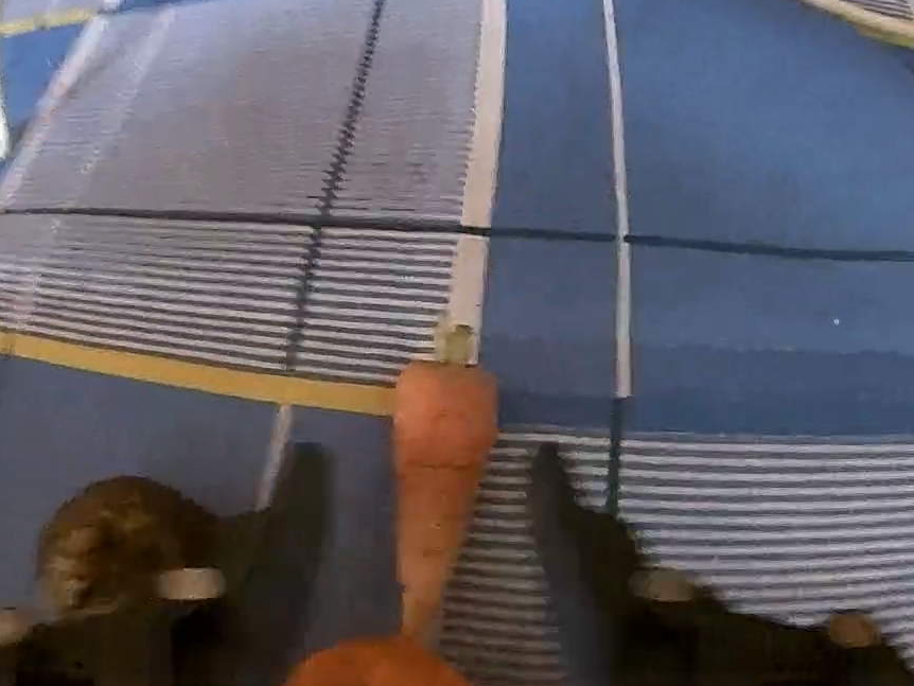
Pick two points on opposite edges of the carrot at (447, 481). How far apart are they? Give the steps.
Real span ≈ 1.6 cm
Edges: (397, 481), (479, 481)
Span in the image = 479 - 397 = 82 px
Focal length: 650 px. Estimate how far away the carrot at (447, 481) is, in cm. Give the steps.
Distance from the camera = focal length * real span / span in the image = 650 * 1.6 / 82 = 12.7 cm
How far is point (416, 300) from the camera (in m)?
0.16
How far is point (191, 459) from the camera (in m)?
0.14
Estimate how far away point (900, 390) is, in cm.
12.4
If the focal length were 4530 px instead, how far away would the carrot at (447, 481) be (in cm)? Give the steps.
Distance from the camera = focal length * real span / span in the image = 4530 * 1.6 / 82 = 88.4 cm
